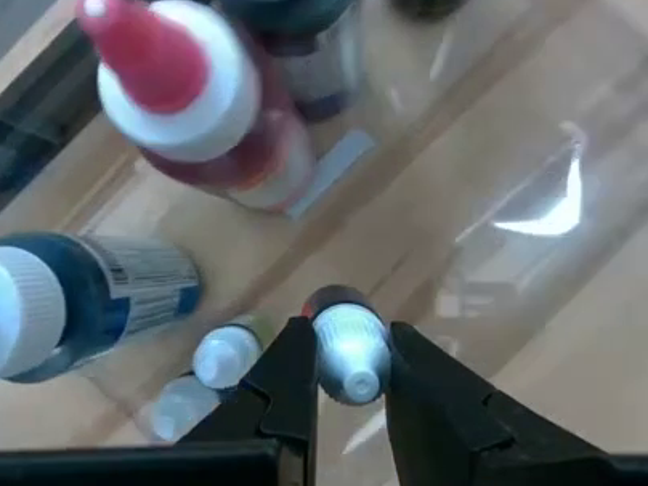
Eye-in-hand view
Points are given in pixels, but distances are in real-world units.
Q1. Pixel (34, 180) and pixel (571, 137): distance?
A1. 0.198 m

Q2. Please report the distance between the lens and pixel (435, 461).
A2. 0.074 m

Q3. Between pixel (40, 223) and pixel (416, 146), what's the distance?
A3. 0.144 m

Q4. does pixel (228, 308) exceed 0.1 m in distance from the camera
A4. yep

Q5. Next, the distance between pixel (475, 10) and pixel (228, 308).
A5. 0.138 m

